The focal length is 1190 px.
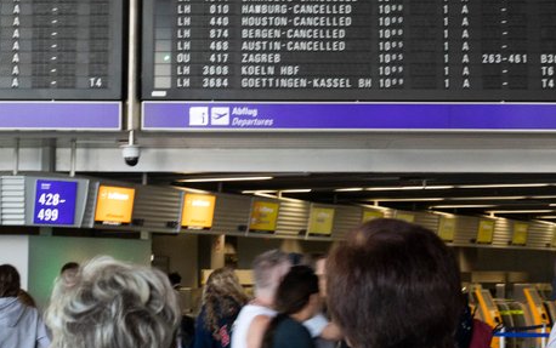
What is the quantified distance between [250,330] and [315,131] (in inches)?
136

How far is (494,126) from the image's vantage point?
316 inches

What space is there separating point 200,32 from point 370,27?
1.16 metres

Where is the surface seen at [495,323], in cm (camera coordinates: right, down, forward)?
(349, 240, 1905)

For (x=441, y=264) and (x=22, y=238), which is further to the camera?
(x=22, y=238)

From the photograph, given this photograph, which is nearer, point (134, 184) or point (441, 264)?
point (441, 264)

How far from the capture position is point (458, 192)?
15601mm

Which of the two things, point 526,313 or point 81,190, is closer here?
point 81,190

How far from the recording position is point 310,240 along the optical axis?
17.3m

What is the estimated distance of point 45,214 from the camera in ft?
33.4

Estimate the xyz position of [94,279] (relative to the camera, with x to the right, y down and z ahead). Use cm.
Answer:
(-34, 19, 222)

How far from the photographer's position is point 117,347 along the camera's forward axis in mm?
2159

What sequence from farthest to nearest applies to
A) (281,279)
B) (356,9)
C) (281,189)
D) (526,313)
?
(526,313) > (281,189) > (356,9) > (281,279)

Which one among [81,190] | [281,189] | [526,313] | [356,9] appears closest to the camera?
[356,9]

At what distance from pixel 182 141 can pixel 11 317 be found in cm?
357

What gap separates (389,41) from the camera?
26.6 ft

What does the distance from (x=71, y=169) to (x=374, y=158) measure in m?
2.65

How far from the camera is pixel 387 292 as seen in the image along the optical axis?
2.08m

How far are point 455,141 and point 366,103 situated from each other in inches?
73.7

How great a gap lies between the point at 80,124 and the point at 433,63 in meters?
2.45

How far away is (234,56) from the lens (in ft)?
26.8

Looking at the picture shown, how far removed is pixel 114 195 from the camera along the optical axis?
35.7 feet

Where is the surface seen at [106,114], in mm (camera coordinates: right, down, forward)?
(-1172, -407, 8230)
